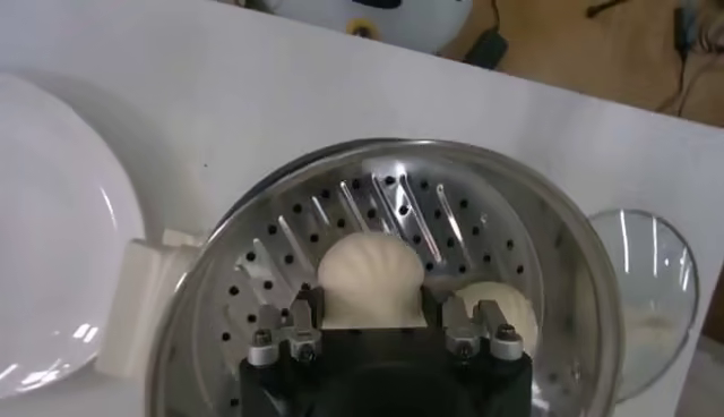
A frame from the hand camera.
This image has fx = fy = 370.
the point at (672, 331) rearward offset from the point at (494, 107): 102 millimeters
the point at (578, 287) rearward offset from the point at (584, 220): 50 millimeters
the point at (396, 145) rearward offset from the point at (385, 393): 73 millimeters
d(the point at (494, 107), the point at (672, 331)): 424 millimeters
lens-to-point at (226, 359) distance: 275 millimeters
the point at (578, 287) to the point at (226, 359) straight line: 269 millimeters
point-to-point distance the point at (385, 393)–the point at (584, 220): 174 millimeters
